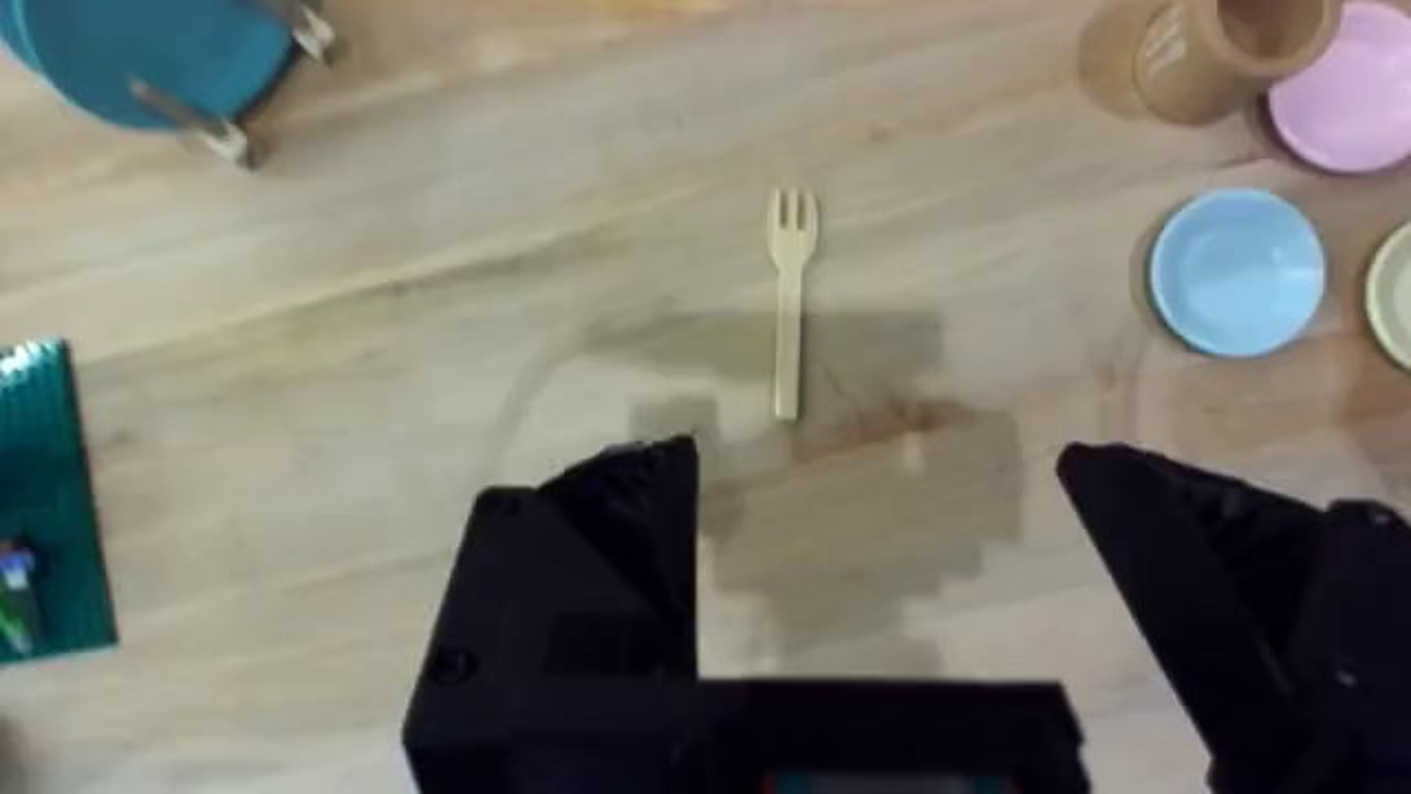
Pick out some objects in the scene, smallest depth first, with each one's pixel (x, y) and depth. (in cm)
brown cup: [1198, 62], 34.4 cm
light blue plate: [214, 58], 37.6 cm
pink plate: [1350, 111], 38.1 cm
light blue plate: [1235, 272], 38.6 cm
beige fork: [792, 217], 39.8 cm
green ridged tray: [47, 506], 41.4 cm

